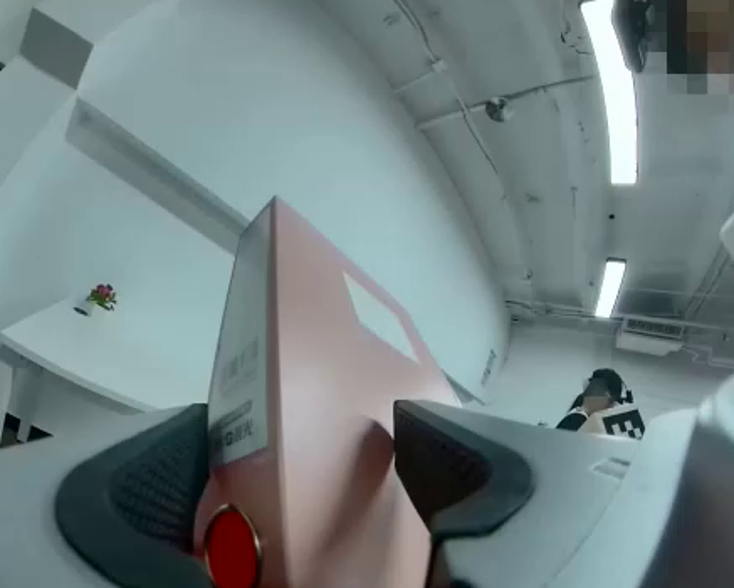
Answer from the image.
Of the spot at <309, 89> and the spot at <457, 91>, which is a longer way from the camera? The spot at <457, 91>.
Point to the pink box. <311, 477>
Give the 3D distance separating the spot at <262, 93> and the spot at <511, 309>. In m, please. 4.95 m.
